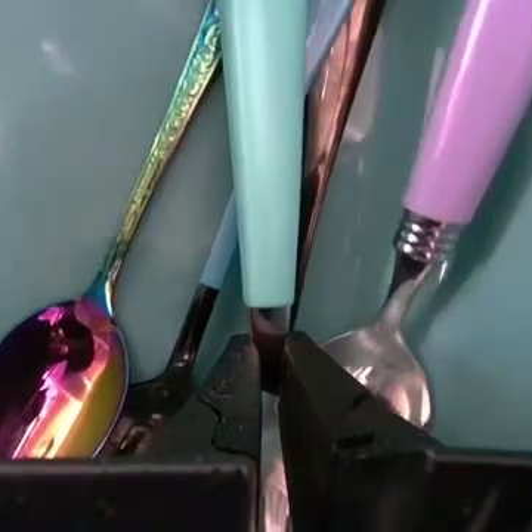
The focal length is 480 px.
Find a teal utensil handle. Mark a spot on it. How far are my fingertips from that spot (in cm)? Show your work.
Where the fingertips would meet: pixel (259, 353), depth ≈ 11.0 cm
Teal utensil handle: pixel (262, 22), depth ≈ 9.0 cm
Ahead = object depth − fingertip depth = 9.0 − 11.0 = -2.0 cm
Right of the fingertips ≈ -0.1 cm
Down from the fingertips ≈ -6.6 cm
Distance = √(ahead² + right² + down²) = √((-2.0)² + (-0.1)² + (-6.6)²) = 6.9 cm
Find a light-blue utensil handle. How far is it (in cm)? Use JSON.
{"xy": [213, 281], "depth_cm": 11.5}
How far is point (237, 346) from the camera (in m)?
0.097
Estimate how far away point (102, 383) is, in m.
0.114
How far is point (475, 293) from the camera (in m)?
0.117
